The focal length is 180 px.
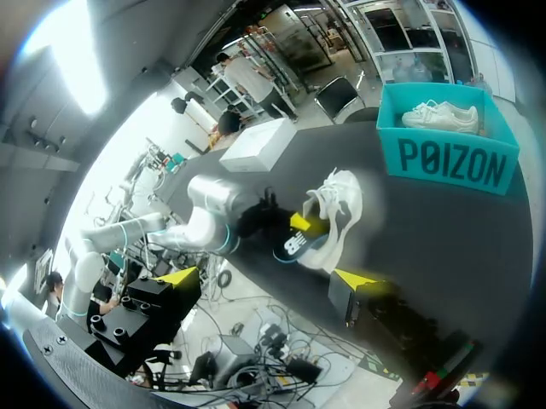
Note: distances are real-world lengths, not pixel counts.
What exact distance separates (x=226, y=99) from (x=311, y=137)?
489.1 cm

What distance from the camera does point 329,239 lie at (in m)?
0.350

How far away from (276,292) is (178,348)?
204.5 centimetres

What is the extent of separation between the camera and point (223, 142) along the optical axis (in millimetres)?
4796

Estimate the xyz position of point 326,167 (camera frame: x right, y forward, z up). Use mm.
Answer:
(205, 590, 136)

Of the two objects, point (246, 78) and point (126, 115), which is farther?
point (126, 115)

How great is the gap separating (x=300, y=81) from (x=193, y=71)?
3.384 meters

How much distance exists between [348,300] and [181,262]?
8.184 ft

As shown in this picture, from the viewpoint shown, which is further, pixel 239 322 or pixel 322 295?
pixel 239 322

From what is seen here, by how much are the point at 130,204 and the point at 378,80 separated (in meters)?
3.998

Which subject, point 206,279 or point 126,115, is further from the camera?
point 126,115

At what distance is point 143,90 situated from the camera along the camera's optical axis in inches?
123.58

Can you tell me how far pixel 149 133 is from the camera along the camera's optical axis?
3.642 meters

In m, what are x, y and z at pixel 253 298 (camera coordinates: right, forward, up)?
(-0.110, 1.358, -0.767)

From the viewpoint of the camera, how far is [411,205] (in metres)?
0.331

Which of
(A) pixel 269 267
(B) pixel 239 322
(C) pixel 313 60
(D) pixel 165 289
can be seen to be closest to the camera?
(D) pixel 165 289

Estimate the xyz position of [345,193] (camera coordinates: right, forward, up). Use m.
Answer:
(0.191, 0.407, 0.031)

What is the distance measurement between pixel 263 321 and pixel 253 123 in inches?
169.27

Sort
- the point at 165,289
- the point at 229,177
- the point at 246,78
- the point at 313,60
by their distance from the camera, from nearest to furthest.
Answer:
the point at 165,289 < the point at 229,177 < the point at 246,78 < the point at 313,60

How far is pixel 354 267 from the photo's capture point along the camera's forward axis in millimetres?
353

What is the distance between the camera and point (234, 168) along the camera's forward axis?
985 mm

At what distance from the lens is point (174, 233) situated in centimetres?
52.5

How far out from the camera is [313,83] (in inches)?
139.41
